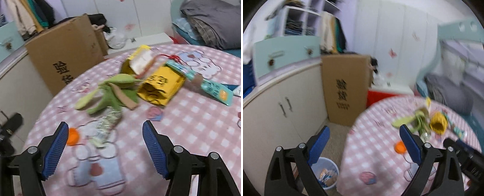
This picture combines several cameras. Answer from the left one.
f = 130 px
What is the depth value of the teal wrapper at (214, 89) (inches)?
7 inches.

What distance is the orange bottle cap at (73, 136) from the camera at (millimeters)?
207 millimeters.

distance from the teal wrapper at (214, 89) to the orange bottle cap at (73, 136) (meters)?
0.25 meters.

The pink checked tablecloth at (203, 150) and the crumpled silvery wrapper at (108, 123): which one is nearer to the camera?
The pink checked tablecloth.

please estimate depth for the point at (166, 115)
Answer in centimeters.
20 centimeters.

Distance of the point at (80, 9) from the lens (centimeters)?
117 centimeters.

